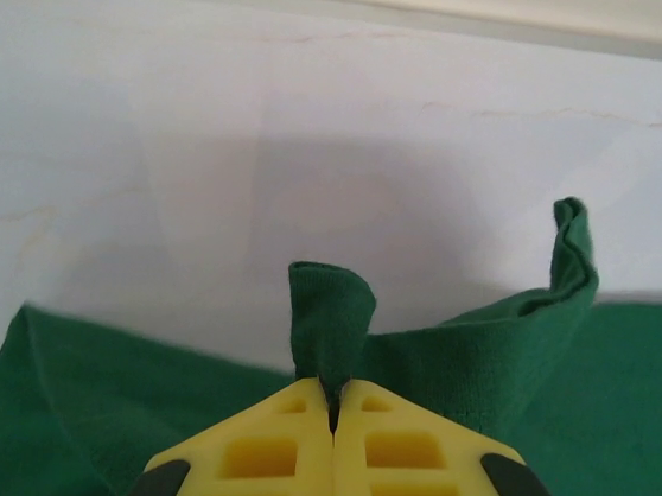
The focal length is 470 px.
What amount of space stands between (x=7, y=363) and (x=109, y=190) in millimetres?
89

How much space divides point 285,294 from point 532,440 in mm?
136

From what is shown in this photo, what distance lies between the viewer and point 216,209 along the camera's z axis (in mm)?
238

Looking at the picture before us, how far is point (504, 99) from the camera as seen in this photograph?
0.31m

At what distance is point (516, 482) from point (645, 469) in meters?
0.23

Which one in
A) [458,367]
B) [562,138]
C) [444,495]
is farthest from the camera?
[562,138]

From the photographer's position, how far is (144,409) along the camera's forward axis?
19.0 cm

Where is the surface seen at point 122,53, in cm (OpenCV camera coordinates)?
(-12.0, -11.2, 26.3)

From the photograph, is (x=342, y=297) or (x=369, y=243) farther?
(x=369, y=243)

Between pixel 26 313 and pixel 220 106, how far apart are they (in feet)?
0.47

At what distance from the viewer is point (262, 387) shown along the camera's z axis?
0.673ft

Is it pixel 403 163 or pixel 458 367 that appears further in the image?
pixel 403 163

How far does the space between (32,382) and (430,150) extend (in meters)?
0.23

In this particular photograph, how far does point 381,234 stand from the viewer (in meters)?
0.25

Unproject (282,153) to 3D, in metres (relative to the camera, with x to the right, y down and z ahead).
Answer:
(-0.027, -0.053, 0.259)

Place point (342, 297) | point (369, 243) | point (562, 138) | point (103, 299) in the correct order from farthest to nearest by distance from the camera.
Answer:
point (562, 138)
point (369, 243)
point (103, 299)
point (342, 297)

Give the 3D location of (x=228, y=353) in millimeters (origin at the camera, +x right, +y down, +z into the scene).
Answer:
(-47, 47, 212)

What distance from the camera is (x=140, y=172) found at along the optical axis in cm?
23.7

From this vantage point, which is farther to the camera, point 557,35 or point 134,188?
point 557,35

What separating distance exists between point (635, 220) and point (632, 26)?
0.606 ft

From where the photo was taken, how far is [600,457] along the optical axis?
22.8 cm

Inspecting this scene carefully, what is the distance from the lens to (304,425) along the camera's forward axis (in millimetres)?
74

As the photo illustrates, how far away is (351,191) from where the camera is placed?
25.9cm
